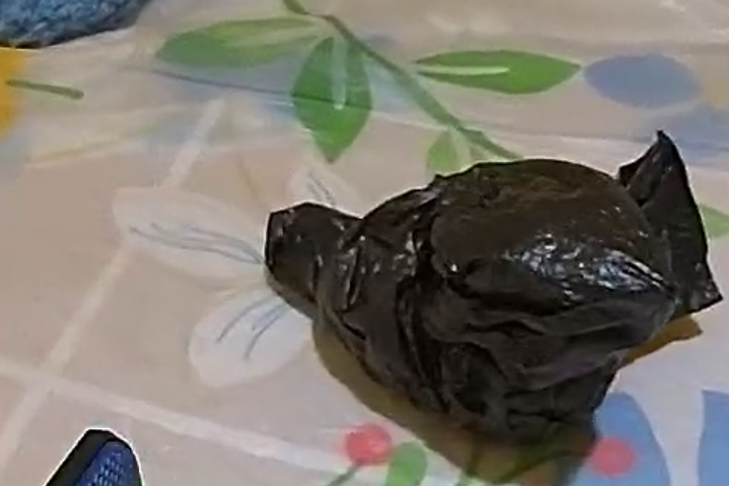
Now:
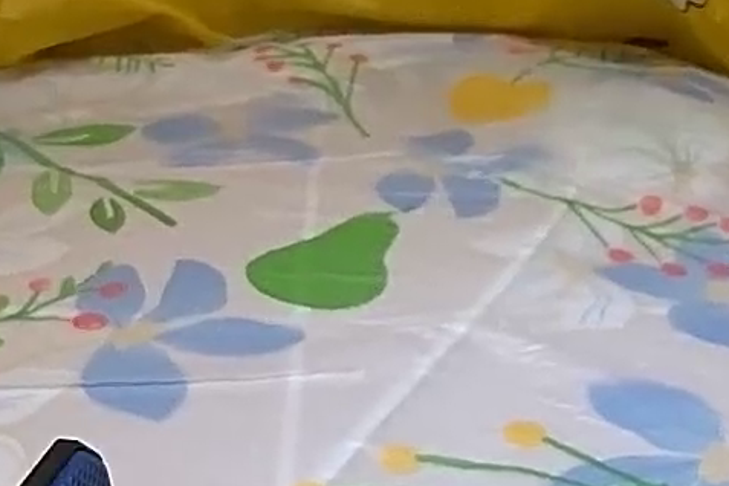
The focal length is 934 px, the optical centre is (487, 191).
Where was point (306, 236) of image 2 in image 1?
out of view
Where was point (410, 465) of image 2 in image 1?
out of view
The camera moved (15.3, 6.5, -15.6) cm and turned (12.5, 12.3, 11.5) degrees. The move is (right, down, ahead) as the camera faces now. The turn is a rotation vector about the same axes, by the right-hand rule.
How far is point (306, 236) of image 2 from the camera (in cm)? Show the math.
Match in image 1: out of view, so can't triangulate
Depth ≈ 41.2 cm
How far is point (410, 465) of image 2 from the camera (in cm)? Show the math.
Match in image 1: out of view, so can't triangulate
Depth ≈ 28.0 cm
